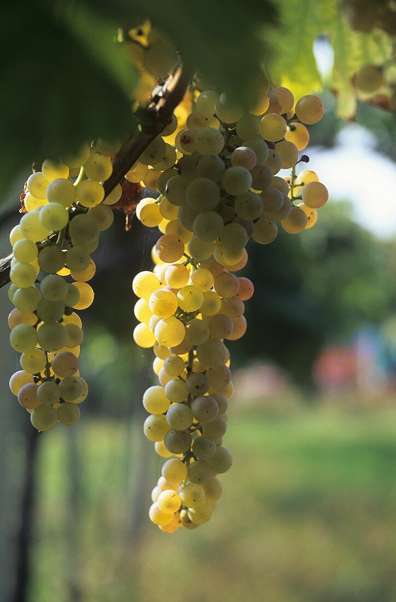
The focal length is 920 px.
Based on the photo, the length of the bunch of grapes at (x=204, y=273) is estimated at 235 mm.
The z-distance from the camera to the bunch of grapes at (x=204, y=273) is 472 mm.
